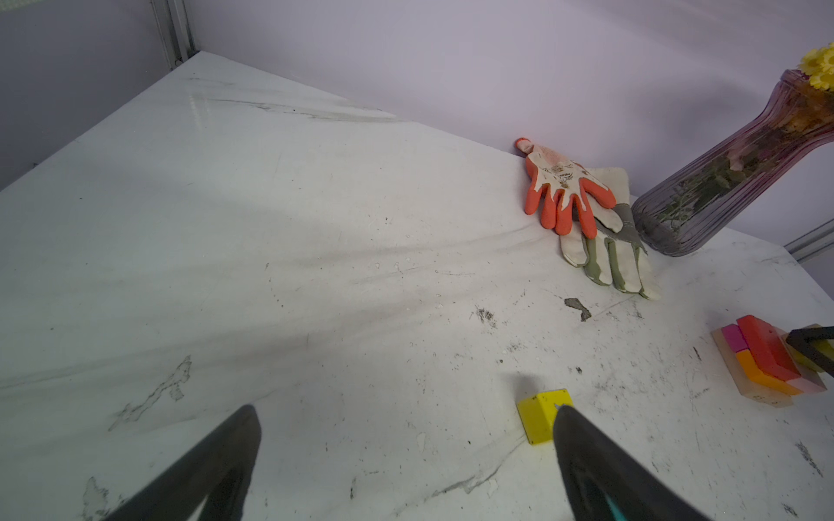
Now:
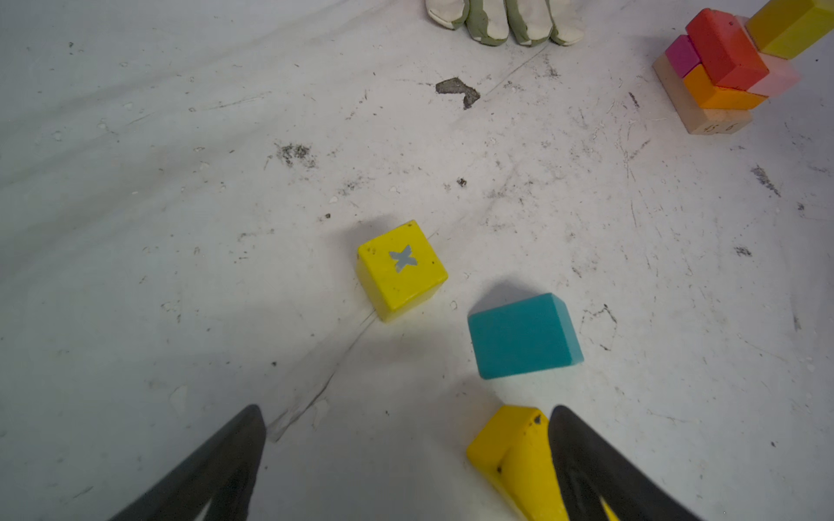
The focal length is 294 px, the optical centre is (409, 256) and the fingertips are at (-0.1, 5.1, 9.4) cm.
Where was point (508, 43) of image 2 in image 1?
[610, 286]
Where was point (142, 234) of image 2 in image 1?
[409, 333]
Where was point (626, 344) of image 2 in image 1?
out of view
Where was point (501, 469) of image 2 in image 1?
out of view
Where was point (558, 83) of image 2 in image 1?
[642, 323]
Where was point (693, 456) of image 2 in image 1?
out of view
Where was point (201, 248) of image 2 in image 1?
[436, 354]
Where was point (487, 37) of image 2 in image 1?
[598, 280]
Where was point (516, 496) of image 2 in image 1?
out of view
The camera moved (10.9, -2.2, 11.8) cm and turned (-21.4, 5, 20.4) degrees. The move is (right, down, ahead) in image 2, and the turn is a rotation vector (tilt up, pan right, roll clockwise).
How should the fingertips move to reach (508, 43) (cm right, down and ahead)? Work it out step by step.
Match in image 1: (610, 286)
Lens distortion: small, but non-square pixels can throw off triangulation
Estimated depth: about 23.8 cm
Right of the camera: about 8.0 cm
Down from the camera: about -16.2 cm
From the fingertips = (right, down, depth) - fingertips = (8.0, -16.2, 23.8) - (-0.1, 5.1, 9.4) = (8.1, -21.3, 14.4) cm
Between the fingers? no
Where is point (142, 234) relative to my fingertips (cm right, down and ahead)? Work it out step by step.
Match in image 1: (409, 333)
Lens distortion: small
Corrected for the turn = (409, 333) rotated by (21.4, -5, -20.4) degrees = (391, 223)
Shift in x = 391 - 142 = 249 px
Pixels from centre = 391 - 409 = -18 px
Depth = (focal length * move right - pixels from centre * move ahead) / shift = (294 * 10.9 - (-18) * 11.8) / 249 = (3204.6 - (-212.4)) / 249 = 3417 / 249 = 13.7 cm
Right of the camera = (x - centre x) * depth / focal length = (142 - 409) * 13.7 / 294 = -12.4 cm
Down from the camera = (y - centre y) * depth / focal length = (234 - 256) * 13.7 / 294 = -1.0 cm
From the fingertips = (right, down, depth) - fingertips = (-12.4, -1.0, 13.7) - (-0.1, 5.1, 9.4) = (-12.3, -6.1, 4.3) cm
Between the fingers? no
